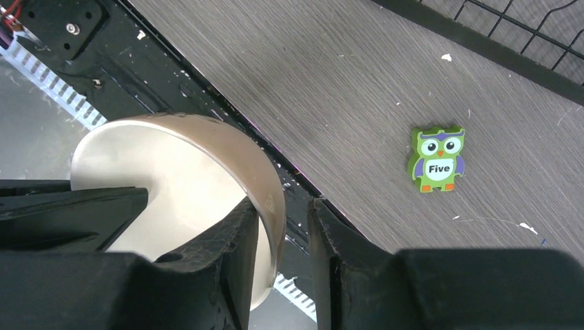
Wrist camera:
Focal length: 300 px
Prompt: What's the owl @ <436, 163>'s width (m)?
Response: About 0.052 m across.

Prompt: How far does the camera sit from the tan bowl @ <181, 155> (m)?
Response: Roughly 0.175 m from the viewpoint.

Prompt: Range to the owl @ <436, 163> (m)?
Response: Depth: 0.314 m.

